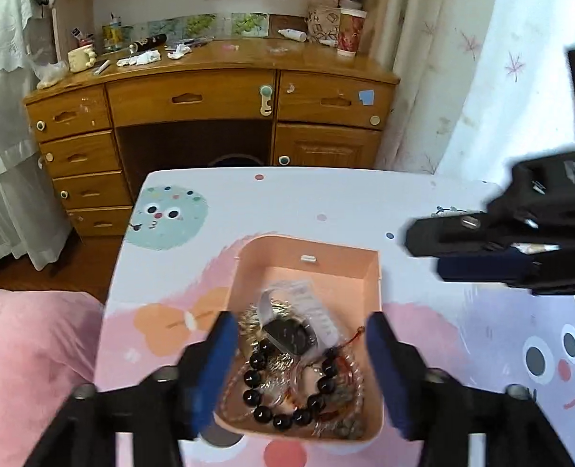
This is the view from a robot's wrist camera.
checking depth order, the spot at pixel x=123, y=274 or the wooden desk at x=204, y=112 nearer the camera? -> The spot at pixel x=123, y=274.
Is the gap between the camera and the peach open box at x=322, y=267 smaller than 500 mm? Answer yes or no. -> Yes.
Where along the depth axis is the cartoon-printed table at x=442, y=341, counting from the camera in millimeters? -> 259 mm.
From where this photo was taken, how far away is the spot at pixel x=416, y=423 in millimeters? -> 61 mm.
